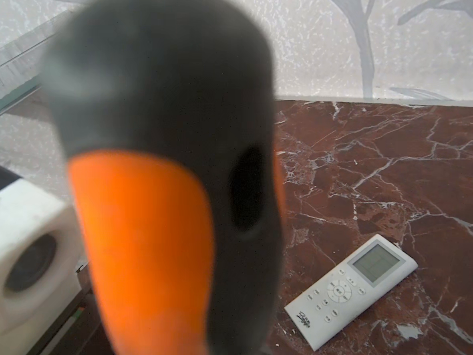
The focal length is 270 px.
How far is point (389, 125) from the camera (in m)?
0.49
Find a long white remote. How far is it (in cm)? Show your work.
Location: (379, 265)
Opposite edges: (299, 329), (400, 249)
Span in the image = √((400 - 299)² + (329 - 249)²) = 129 px
Real span ≈ 15.4 cm
Depth = focal length · real span / span in the image = 270 · 15.4 / 129 = 32.2 cm
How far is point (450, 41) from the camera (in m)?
0.44
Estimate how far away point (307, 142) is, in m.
0.56
